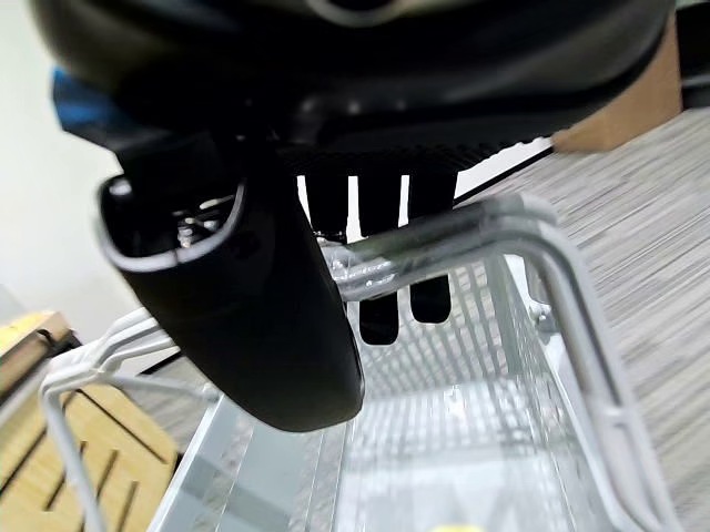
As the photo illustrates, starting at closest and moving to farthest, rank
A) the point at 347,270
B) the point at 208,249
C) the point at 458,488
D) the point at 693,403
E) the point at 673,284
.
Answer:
the point at 208,249 < the point at 347,270 < the point at 458,488 < the point at 693,403 < the point at 673,284

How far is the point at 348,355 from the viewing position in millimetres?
70

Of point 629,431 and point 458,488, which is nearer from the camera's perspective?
point 629,431

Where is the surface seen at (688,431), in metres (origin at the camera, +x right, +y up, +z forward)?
(0.628, -0.292, 0.614)

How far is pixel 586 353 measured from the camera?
76 millimetres

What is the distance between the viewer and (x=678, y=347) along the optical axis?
30.03 inches

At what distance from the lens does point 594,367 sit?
0.076 metres

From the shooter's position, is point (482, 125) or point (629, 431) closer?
point (482, 125)

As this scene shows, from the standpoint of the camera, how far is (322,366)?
65 millimetres

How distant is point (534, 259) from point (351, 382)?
49mm

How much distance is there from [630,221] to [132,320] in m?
1.632

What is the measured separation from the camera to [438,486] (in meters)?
0.362

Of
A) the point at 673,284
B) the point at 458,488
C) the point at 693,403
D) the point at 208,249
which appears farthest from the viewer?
the point at 673,284

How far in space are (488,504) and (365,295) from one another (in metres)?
0.368

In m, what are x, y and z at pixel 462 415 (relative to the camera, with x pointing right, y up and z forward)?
(0.131, -0.168, 0.404)

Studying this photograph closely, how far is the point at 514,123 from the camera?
0.173 feet

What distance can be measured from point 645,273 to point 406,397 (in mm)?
1004

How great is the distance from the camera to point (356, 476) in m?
0.398

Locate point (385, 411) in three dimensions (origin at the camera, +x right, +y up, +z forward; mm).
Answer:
(42, -180, 444)

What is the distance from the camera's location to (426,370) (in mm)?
427

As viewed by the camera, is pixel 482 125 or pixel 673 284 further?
pixel 673 284

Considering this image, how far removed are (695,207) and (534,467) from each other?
1.375 metres
